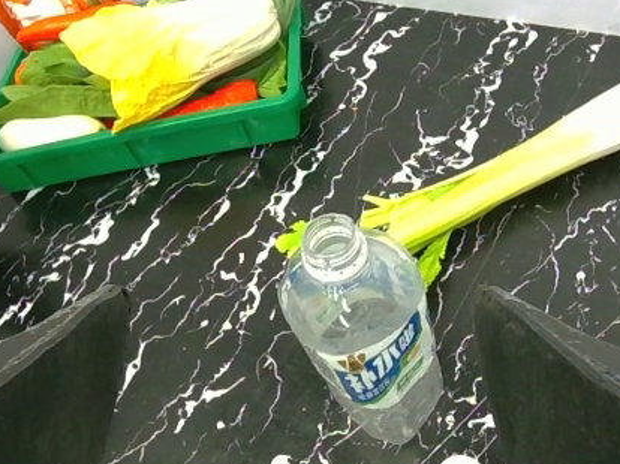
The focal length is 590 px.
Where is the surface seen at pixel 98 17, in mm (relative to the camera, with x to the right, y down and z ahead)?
(-196, -199, 539)

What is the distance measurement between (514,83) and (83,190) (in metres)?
0.46

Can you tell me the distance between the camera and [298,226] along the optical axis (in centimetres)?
52.4

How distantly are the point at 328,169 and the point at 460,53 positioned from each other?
199 millimetres

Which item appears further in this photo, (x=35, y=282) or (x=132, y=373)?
(x=35, y=282)

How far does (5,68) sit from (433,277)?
0.62 meters

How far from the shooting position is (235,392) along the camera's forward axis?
17.58 inches

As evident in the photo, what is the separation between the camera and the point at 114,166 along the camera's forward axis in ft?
2.05

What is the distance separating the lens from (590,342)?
10.4 centimetres

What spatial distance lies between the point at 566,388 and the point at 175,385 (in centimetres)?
40.8

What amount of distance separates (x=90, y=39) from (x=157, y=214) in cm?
17.3

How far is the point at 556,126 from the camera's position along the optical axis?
0.49 meters

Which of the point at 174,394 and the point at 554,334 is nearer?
the point at 554,334

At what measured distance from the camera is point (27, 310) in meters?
0.55

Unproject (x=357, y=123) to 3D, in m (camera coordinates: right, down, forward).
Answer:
(0.047, -0.110, 0.592)

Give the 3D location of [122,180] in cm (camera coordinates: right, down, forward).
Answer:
(-20.2, -5.6, 62.9)

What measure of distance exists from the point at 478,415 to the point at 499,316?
294 millimetres

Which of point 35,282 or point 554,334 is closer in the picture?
point 554,334

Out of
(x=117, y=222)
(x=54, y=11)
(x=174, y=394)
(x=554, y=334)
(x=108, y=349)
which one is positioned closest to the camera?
(x=554, y=334)

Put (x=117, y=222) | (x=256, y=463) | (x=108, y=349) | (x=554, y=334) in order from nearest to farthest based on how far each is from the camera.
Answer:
(x=554, y=334) → (x=108, y=349) → (x=256, y=463) → (x=117, y=222)

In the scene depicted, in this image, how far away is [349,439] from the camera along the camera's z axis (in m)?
0.40

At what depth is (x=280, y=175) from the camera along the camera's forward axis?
1.882ft

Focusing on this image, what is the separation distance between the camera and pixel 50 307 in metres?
0.55
